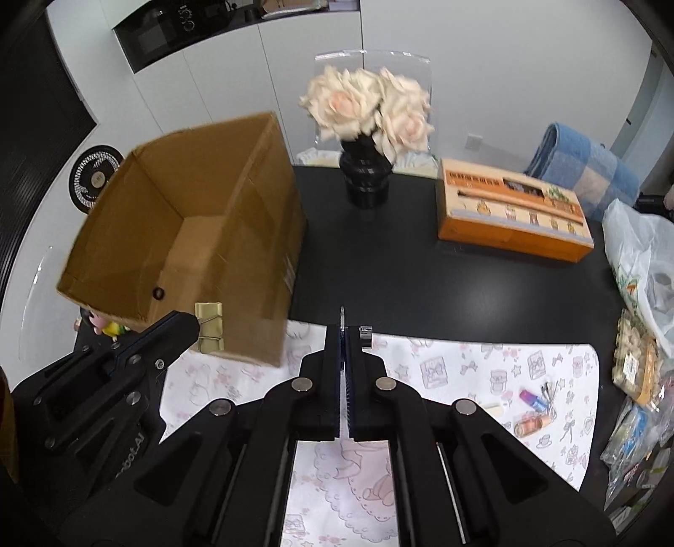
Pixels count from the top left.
[request] For my depth test, please say which of the mat near <464, 370> and the binder clip near <209, 326> is the farther object.
[reply] the mat
[request] Depth estimate for the surface at <139, 221>, please. Use millimeters.
[reply] approx. 367 millimeters
[request] Tell me how far into the scene the surface at <263, 394> sits, measured from the camera. Use millimeters.
[reply] approx. 334 millimeters
